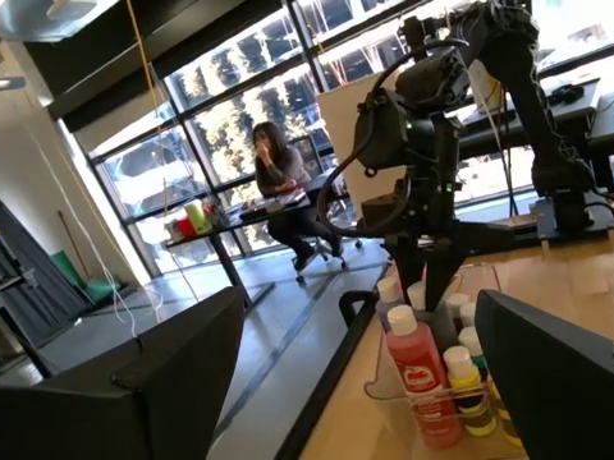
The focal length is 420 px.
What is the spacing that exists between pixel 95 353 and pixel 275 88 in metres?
2.821

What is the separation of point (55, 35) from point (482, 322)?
461.2 cm

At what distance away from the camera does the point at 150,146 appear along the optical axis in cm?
441.0

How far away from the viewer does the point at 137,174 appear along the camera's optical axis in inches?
181.78

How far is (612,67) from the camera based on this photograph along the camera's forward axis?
2.742 m

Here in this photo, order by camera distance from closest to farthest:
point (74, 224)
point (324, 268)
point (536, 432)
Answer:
point (536, 432) → point (324, 268) → point (74, 224)

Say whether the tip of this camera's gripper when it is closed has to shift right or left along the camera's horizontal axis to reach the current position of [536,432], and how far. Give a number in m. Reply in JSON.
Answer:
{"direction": "right", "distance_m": 0.032}

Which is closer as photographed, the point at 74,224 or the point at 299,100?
the point at 299,100

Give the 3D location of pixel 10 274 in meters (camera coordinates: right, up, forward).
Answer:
(-1.967, -0.294, 2.786)

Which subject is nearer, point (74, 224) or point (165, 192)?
point (165, 192)

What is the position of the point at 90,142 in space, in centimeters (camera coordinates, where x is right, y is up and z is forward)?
(-237.9, 96.2, 460.7)

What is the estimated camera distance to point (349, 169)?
0.754 metres

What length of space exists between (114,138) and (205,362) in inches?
194.45

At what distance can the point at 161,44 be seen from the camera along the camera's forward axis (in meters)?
3.713

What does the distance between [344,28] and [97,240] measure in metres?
3.557

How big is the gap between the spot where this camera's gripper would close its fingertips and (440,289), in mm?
373

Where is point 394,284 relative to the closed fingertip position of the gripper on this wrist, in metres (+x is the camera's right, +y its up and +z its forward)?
(0.094, -0.047, 0.397)

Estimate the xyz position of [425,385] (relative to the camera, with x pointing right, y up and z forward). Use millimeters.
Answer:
(125, -165, 432)

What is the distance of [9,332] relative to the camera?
2.917 m

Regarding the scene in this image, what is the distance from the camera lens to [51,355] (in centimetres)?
401.6

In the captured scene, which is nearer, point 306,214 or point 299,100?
point 306,214

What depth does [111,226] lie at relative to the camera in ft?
15.839

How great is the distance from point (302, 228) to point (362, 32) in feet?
5.534

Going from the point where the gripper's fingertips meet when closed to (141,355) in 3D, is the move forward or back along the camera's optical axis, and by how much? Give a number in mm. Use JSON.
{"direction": "back", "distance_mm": 41}

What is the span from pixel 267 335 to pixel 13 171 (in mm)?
3509

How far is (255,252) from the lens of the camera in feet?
14.441

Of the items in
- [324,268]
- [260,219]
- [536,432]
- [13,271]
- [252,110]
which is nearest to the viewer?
[536,432]
